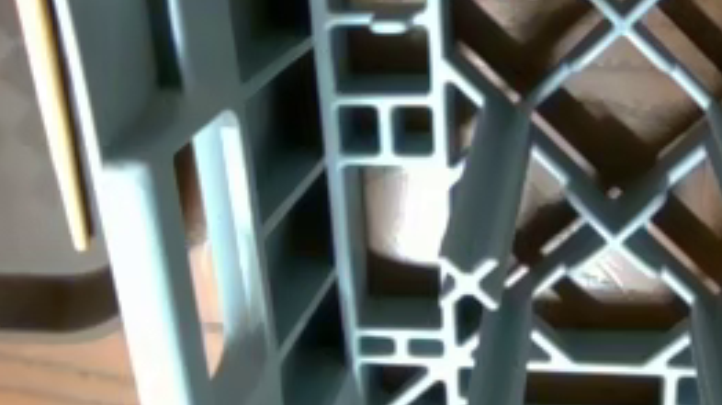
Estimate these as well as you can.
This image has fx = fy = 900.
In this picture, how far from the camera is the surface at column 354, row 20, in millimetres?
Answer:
Roughly 213 millimetres.
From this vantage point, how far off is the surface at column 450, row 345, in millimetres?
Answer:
245 millimetres from the camera.
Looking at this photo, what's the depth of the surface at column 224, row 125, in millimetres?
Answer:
Looks like 174 millimetres.
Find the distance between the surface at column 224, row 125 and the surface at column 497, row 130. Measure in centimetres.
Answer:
About 6.1 centimetres apart.
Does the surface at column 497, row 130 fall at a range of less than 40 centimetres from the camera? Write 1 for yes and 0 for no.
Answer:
1
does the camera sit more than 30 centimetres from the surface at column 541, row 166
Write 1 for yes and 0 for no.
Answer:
0
